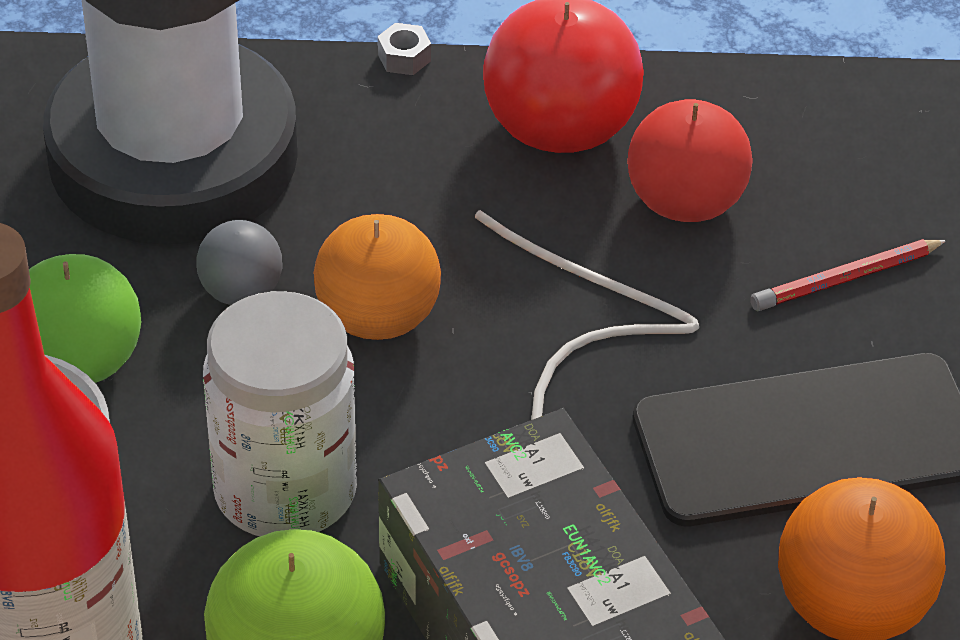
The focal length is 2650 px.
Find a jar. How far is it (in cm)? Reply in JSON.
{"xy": [280, 413], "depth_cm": 116.5}
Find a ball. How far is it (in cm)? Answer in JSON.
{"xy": [238, 261], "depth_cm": 130.0}
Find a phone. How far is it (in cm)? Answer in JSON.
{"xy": [800, 436], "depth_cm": 127.0}
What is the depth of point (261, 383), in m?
1.16
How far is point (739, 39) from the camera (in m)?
2.67
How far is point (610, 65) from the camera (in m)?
1.36
